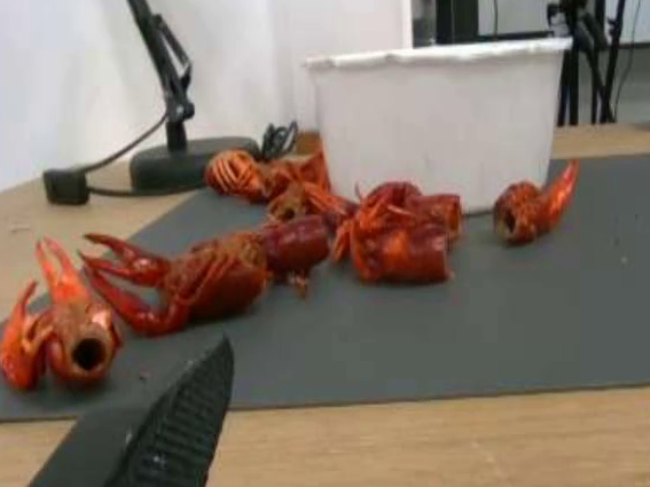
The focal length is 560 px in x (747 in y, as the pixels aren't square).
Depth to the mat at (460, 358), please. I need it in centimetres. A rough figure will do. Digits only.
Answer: 23
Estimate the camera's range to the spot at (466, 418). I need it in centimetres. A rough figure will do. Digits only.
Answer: 19
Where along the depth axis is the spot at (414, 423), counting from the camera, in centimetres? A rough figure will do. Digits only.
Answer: 19
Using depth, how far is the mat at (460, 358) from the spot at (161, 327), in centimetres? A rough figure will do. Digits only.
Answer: 15
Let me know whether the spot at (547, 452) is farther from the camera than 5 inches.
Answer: yes
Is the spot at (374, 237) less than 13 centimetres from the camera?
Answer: no
